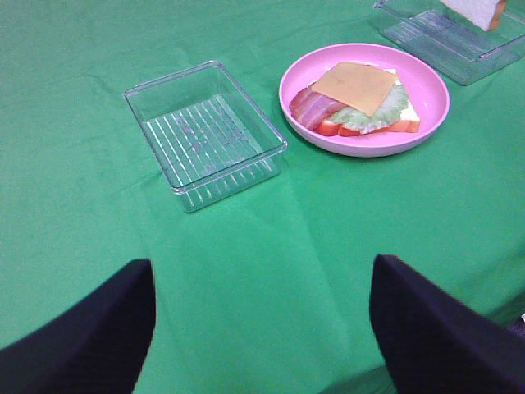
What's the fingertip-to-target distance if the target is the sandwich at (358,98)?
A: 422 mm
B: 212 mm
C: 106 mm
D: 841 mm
A
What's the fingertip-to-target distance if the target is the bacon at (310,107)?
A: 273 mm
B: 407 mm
B
